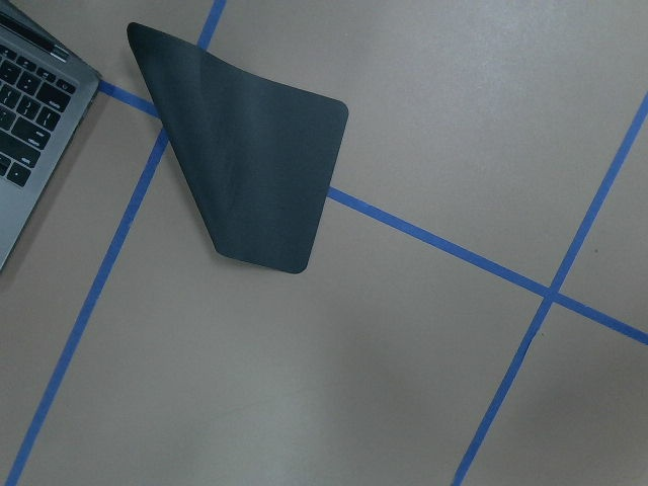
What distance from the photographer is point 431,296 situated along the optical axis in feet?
1.470

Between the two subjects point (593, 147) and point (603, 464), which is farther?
point (603, 464)

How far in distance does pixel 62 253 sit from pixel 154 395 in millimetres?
158

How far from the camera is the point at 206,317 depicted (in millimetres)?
440

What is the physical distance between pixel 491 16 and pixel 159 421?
0.491 meters

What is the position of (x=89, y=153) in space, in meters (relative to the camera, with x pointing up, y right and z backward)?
(0.080, -0.213, -0.423)

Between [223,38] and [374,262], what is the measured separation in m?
0.246

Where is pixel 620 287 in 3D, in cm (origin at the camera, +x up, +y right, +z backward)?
(-4.5, 28.9, -45.6)

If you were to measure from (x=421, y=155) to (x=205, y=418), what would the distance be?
12.78 inches

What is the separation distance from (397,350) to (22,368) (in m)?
0.353

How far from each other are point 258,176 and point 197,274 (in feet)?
0.355

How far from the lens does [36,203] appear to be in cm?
41.7

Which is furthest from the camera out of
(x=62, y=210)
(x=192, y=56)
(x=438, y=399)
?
(x=438, y=399)

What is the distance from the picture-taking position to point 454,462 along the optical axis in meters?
0.464

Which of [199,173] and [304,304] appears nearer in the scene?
[199,173]

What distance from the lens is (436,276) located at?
17.58 inches

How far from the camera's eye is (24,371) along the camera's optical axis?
436 millimetres

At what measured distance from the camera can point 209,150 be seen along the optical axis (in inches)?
16.24

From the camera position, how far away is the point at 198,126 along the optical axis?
40.8 centimetres

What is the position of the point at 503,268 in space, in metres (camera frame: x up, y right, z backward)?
(-0.027, 0.172, -0.449)

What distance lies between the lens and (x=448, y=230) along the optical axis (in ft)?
1.454

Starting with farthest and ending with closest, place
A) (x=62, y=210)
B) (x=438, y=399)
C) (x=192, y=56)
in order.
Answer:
(x=438, y=399) → (x=62, y=210) → (x=192, y=56)
